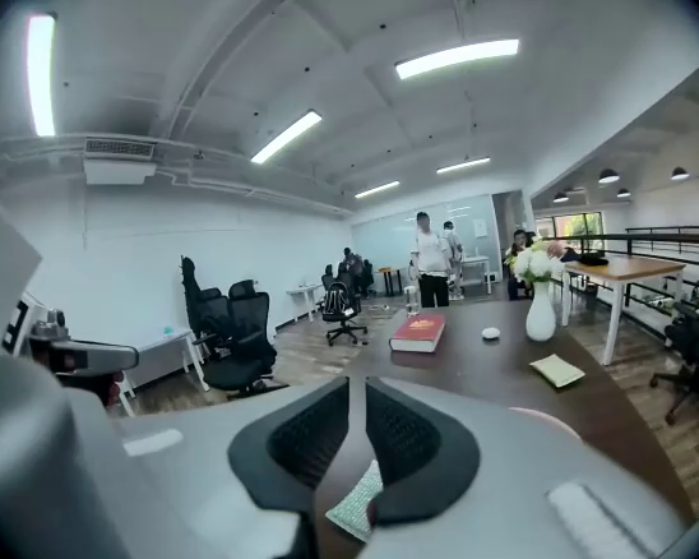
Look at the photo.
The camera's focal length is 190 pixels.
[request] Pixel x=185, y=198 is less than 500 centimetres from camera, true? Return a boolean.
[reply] true
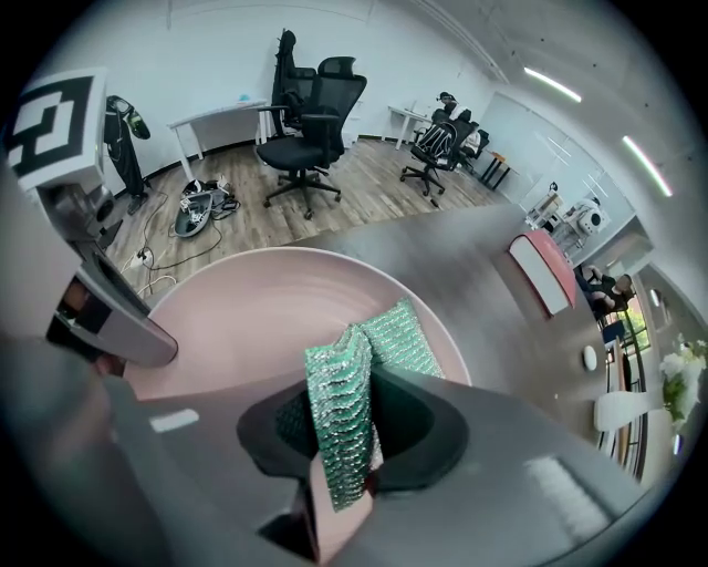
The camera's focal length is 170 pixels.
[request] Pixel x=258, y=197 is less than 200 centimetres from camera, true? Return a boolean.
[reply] true
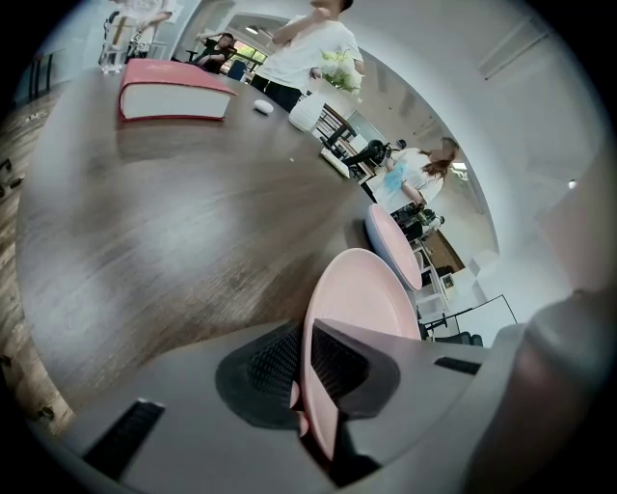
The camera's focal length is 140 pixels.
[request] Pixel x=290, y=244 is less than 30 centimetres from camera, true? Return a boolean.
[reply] true
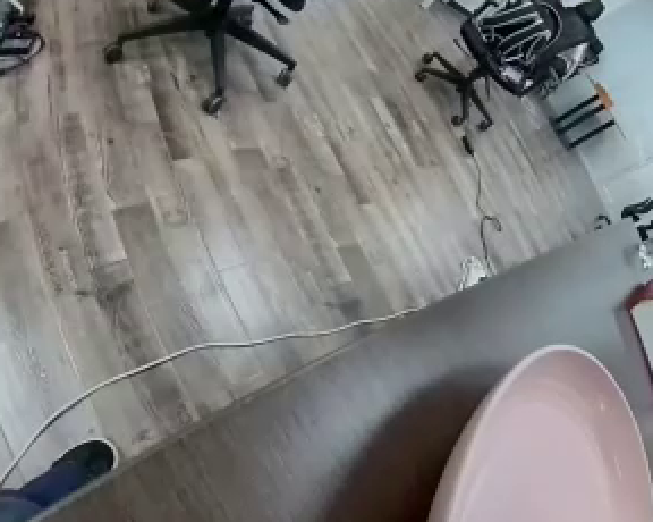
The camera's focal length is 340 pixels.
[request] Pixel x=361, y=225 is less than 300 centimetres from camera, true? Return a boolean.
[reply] true
